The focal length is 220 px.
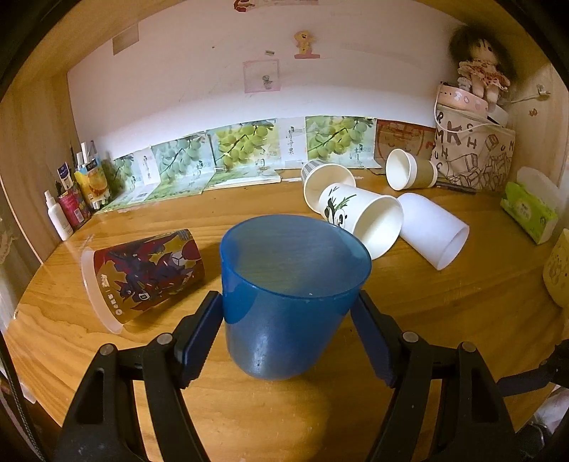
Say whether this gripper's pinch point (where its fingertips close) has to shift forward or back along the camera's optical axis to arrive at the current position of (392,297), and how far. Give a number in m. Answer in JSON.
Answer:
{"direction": "forward", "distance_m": 0.054}

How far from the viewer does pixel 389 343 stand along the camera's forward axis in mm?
69

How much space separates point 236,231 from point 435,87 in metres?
0.553

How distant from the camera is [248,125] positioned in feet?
1.352

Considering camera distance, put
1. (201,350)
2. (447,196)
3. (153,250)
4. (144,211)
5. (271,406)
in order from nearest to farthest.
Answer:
(201,350)
(271,406)
(153,250)
(447,196)
(144,211)

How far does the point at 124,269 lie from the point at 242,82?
15.70 inches

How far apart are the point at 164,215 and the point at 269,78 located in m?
0.331

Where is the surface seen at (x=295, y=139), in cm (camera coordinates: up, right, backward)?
(20.9, 2.2, -43.3)

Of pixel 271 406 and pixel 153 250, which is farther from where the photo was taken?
pixel 153 250

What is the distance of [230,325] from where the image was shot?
3.93 inches

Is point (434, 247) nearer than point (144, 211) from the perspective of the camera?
Yes

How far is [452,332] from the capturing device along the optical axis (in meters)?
0.142

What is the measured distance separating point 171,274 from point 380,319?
169 millimetres

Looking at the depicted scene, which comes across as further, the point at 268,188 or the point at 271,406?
the point at 268,188

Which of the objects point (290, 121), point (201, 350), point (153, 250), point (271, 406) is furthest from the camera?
point (290, 121)

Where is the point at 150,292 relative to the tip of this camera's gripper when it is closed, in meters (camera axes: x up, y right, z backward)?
(-0.014, -0.118, -0.032)

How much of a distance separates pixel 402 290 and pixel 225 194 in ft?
1.045

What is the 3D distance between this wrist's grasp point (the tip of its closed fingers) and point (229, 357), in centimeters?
8.1

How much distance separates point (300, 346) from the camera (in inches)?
3.57

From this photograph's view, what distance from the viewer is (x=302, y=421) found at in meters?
0.111

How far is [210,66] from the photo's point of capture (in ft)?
1.061

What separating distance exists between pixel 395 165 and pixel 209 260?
0.334 metres

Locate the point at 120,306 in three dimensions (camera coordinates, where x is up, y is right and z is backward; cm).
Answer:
(-6.0, -14.1, -14.1)

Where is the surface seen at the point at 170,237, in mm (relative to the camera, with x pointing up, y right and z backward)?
(0, -109, -187)

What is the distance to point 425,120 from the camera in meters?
0.383

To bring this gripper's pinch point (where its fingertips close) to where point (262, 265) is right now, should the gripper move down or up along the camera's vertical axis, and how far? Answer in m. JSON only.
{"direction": "up", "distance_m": 0.024}

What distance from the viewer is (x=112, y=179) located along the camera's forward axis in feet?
1.522
